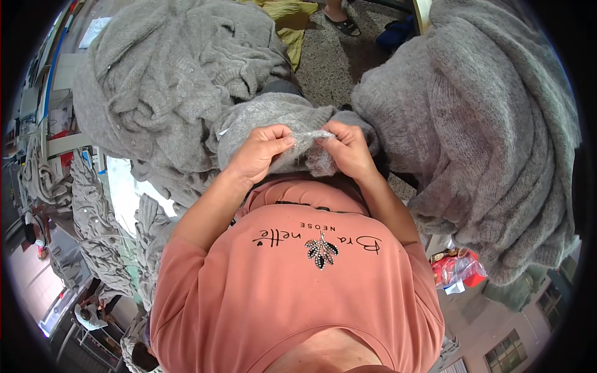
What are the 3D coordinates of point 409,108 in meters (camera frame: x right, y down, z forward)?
(0.179, -0.129, 0.239)

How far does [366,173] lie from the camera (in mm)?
263

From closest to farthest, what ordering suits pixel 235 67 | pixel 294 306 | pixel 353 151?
pixel 294 306 < pixel 353 151 < pixel 235 67

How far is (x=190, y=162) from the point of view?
1.672ft

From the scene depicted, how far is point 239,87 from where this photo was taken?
46.2 cm

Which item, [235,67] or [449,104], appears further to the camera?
[235,67]

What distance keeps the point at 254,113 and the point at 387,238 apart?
1.097ft

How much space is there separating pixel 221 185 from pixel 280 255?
14.2 cm

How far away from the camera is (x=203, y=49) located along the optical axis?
359 mm

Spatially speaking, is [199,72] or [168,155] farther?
[168,155]

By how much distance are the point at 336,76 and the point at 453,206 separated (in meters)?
0.865

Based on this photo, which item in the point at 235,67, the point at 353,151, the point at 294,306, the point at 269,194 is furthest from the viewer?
the point at 235,67

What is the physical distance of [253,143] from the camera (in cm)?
25.5

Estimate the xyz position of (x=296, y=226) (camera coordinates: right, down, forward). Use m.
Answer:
(0.002, 0.042, 0.224)

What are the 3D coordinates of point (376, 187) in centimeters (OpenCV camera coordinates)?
(12.4, -0.5, 27.2)

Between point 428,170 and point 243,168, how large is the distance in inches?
12.17

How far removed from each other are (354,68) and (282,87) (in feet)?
2.189

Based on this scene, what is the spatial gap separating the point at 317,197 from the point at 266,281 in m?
0.177

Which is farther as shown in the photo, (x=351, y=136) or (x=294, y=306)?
(x=351, y=136)

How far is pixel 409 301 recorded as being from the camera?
17.3 centimetres

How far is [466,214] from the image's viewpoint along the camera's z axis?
0.247 m

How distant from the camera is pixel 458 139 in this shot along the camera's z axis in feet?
0.571

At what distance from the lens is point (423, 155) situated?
0.257 meters
